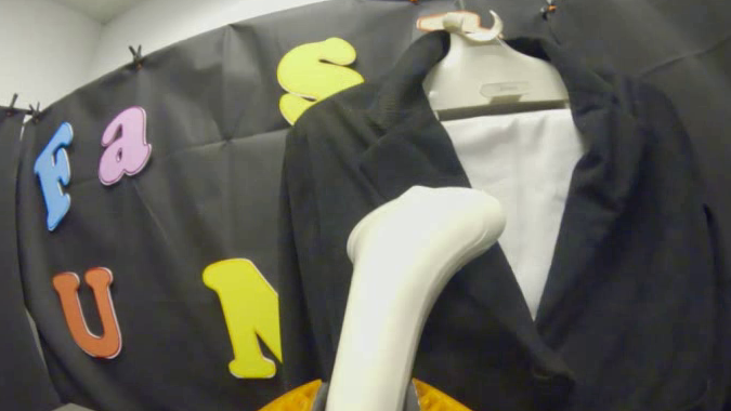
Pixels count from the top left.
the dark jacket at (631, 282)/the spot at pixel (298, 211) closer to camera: the dark jacket at (631, 282)
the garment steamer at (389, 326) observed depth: 12.9 cm
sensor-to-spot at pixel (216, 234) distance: 69.6 cm
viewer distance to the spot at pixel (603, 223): 20.5 cm
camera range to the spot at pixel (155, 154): 73.8 cm
